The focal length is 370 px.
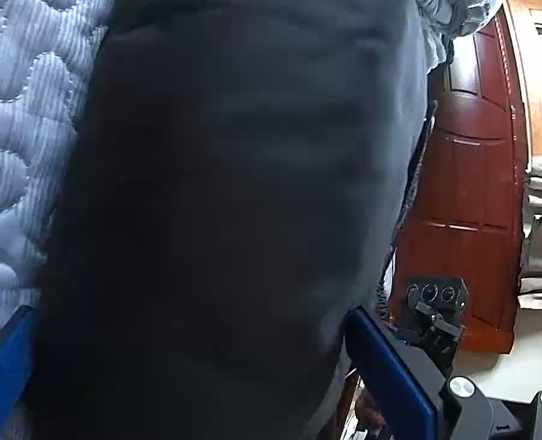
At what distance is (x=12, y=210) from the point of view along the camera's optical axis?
90mm

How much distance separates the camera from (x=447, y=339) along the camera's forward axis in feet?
1.13

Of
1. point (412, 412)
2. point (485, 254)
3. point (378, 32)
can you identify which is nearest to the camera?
point (412, 412)

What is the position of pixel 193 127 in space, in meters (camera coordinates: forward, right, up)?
(0.084, -0.018, 0.021)

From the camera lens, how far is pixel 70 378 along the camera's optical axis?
0.08 meters

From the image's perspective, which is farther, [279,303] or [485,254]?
[485,254]

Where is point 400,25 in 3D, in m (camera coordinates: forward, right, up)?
(0.110, 0.047, 0.064)

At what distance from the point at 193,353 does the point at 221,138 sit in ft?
0.16

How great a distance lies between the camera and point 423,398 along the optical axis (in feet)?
0.25

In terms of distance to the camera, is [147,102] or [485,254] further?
[485,254]

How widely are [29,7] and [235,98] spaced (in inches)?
2.80

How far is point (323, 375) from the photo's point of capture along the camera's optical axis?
0.10 meters

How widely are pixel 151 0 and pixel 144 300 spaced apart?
0.285 feet

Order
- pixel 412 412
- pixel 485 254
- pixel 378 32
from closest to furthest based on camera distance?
pixel 412 412 → pixel 378 32 → pixel 485 254

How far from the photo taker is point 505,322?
129.5cm

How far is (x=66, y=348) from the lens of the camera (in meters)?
0.08

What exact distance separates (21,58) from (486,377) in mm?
1786

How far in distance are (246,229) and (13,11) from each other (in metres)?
0.09

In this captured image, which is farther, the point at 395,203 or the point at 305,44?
the point at 395,203

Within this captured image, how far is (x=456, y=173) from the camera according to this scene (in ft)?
4.53

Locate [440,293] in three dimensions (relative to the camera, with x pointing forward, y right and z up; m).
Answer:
(0.427, 0.214, -0.089)

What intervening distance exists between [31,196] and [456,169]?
154.4 centimetres

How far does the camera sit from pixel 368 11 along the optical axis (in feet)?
0.33
